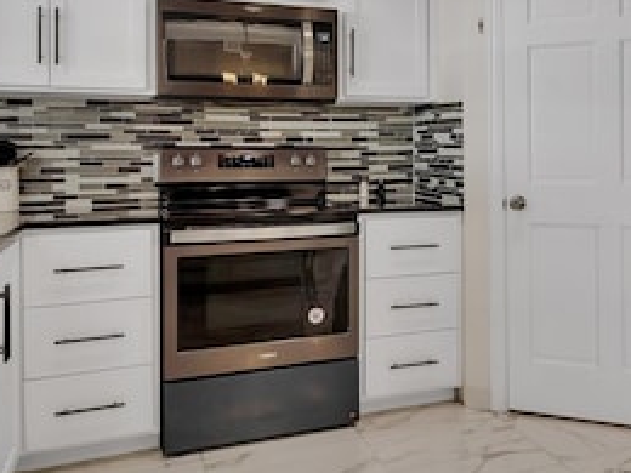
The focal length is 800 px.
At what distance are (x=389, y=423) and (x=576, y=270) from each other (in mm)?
999

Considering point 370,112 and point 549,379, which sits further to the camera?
point 370,112

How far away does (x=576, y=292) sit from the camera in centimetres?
318

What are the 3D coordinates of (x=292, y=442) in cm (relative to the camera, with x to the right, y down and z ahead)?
(-7, 80, 325)

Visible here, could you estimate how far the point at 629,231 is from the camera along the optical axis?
9.93 ft

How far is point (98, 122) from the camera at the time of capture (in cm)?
358

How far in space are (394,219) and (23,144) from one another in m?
1.53

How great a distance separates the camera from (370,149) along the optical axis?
3922 millimetres

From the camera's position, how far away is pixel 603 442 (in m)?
2.98

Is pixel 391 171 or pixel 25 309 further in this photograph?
pixel 391 171

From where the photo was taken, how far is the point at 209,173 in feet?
11.5

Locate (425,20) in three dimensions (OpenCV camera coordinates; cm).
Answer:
(50, -98, 356)

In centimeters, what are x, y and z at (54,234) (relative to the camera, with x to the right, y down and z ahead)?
(-89, -2, 304)

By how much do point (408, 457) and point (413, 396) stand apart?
0.53 m

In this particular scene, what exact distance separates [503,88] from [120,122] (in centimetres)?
163

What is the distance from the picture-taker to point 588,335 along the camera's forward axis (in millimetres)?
3158

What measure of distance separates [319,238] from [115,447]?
1069 millimetres

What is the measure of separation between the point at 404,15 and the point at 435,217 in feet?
3.03

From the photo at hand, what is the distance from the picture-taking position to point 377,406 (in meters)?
3.49

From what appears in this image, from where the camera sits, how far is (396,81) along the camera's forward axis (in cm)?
356

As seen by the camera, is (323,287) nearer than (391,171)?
Yes
